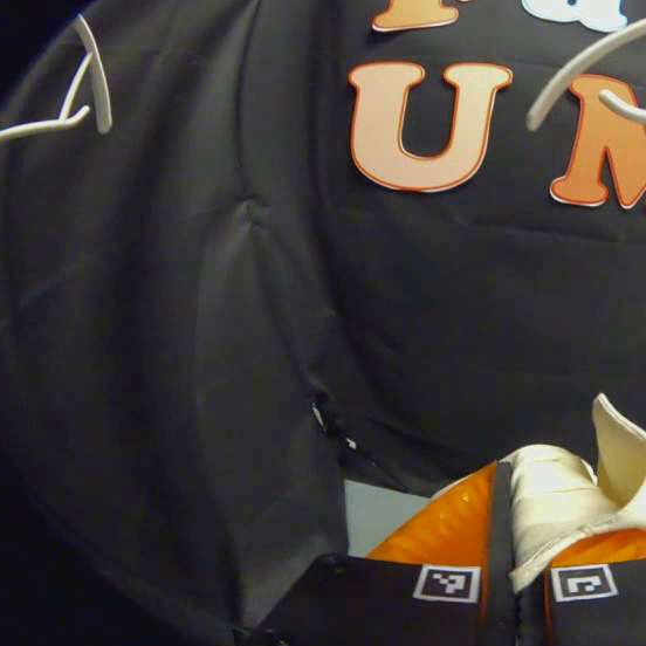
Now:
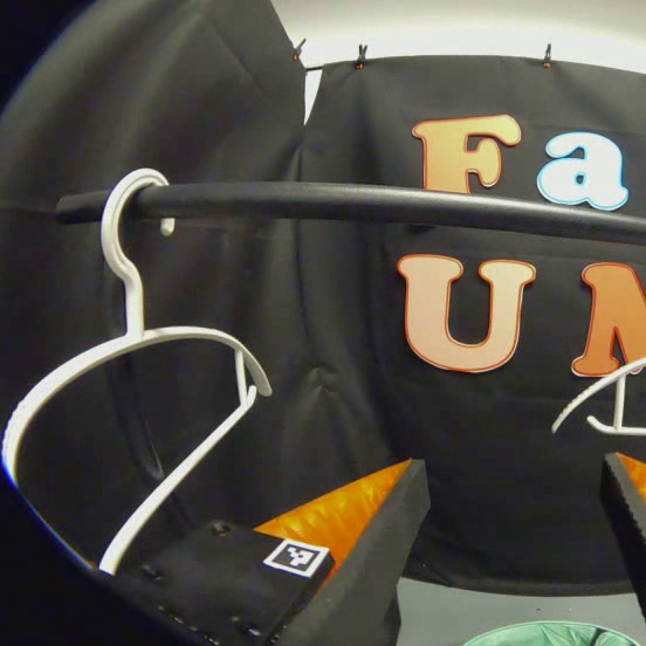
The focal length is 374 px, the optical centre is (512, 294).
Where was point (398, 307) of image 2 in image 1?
[345, 121]
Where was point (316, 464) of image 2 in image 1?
[240, 322]
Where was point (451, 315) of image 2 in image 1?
[406, 124]
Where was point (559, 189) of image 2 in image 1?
[548, 7]
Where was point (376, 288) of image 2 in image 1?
[323, 107]
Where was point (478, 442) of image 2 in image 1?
[430, 291]
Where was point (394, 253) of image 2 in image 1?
[348, 65]
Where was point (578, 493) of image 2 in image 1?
[549, 364]
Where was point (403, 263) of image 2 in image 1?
[355, 73]
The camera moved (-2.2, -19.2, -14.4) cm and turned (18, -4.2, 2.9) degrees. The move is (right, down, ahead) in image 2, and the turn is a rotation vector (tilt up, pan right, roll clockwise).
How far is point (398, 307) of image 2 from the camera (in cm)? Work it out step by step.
Match in image 1: (345, 121)
Lens distortion: too large to triangulate
Depth by eye ≈ 90.5 cm
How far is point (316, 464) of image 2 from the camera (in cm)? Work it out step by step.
Match in image 1: (240, 322)
Lens distortion: too large to triangulate
Depth by eye ≈ 77.0 cm
